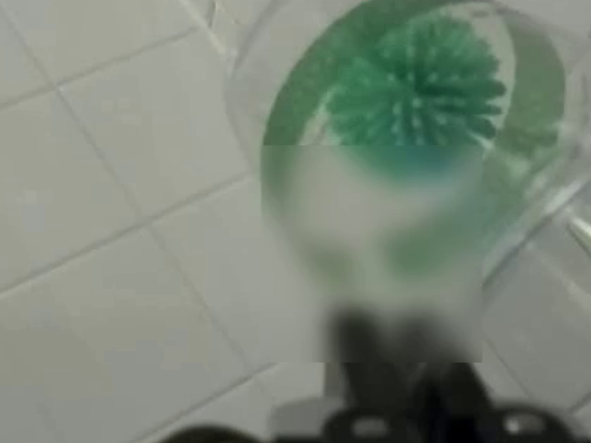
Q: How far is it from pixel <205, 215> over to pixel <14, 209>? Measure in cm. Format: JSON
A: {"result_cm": 11.5}
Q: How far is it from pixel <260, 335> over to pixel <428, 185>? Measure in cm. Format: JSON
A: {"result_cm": 43.3}
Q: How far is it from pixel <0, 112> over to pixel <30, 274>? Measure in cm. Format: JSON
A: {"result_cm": 11.8}
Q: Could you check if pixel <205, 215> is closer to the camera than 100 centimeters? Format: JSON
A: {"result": true}
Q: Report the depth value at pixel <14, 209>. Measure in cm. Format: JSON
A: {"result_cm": 60.5}
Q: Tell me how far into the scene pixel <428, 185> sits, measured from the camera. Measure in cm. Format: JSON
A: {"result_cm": 17.5}
